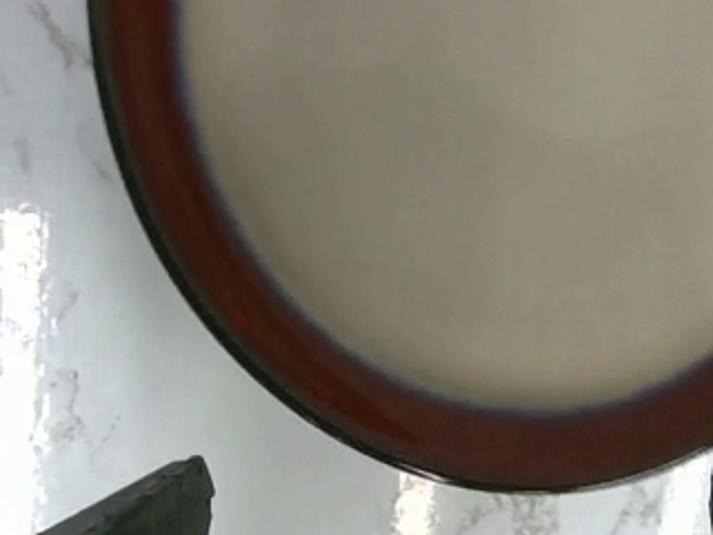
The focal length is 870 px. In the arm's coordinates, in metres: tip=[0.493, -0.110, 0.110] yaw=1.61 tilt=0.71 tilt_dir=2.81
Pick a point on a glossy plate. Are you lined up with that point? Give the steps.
Glossy plate: at (405, 427)
Where the gripper would land if lowered straight down: (403, 416)
Offset right in the image ≈ 0.001 m
Offset up in the image ≈ -0.003 m
Image right, in the arm's axes = (cos(yaw), sin(yaw)) = (cos(1.61), sin(1.61)) = (-0.039, 0.999)
Image up, in the arm's axes = (-sin(yaw), cos(yaw)) = (-0.999, -0.039)
Move = offset right · image right + offset up · image up = 0.001 · (-0.039, 0.999) + (-0.003) · (-0.999, -0.039) = (0.003, 0.001) m
Target = tip + move = (0.493, -0.110) + (0.003, 0.001) = (0.496, -0.109) m
Distance to move = √(0.003² + 0.001²) = 0.003 m
Lined up (within 0.02 m)? 0.003 < 0.02, so yes
